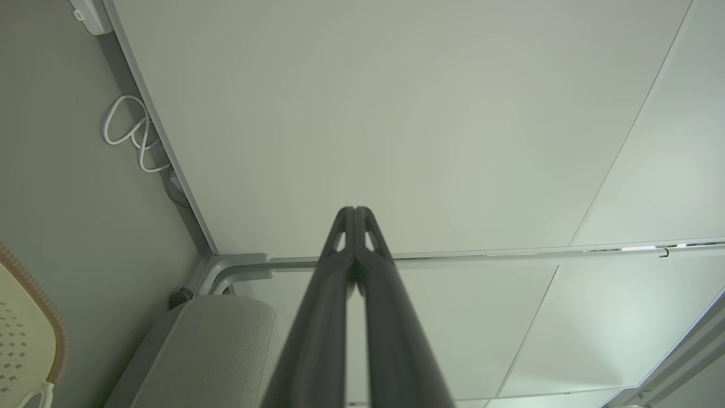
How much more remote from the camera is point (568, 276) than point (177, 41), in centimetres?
36.7
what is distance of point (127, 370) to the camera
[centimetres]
59.7
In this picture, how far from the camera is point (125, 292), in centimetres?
60.5
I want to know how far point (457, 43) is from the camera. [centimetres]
57.0
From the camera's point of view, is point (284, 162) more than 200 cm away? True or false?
False
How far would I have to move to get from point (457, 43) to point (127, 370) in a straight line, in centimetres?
102.7
